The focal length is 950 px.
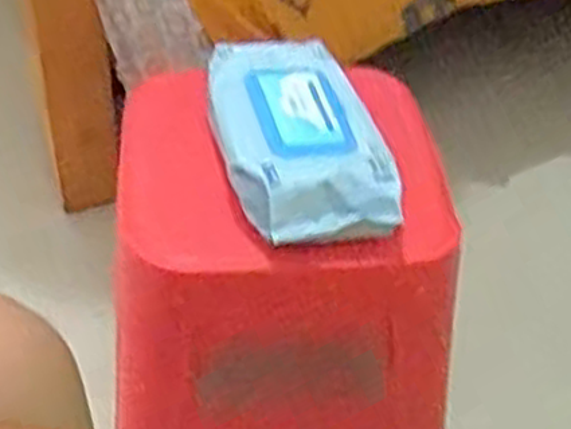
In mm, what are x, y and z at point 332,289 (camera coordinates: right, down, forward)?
(34, 54, 677)

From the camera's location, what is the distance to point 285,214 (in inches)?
25.19

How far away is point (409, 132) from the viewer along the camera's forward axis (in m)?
0.762

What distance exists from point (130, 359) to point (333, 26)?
1.711 ft

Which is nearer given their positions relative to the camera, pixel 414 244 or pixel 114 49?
pixel 414 244

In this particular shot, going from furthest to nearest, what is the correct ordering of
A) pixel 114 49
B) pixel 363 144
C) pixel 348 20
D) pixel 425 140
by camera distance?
pixel 348 20
pixel 114 49
pixel 425 140
pixel 363 144

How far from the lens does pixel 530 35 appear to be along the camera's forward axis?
4.314ft

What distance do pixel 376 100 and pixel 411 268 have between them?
173 mm

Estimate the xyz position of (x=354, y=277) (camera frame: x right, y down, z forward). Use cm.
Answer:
(4.9, 4.5, 67.3)

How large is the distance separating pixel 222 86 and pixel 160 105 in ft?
0.214

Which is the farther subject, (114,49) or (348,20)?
(348,20)

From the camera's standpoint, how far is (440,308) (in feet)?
2.305

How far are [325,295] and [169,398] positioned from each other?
146 millimetres

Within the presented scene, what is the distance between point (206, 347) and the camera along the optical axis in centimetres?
69.0

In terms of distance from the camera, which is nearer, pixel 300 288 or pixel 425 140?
pixel 300 288

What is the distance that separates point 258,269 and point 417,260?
0.369ft

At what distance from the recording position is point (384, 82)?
816mm

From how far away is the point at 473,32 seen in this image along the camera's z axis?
1.295 meters

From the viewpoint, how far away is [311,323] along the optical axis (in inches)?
27.26

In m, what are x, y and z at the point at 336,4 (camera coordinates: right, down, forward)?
(0.056, -0.231, 1.049)

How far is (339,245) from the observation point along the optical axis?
669 mm

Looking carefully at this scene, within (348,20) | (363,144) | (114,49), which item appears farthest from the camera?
(348,20)

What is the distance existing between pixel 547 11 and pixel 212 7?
1.806 ft
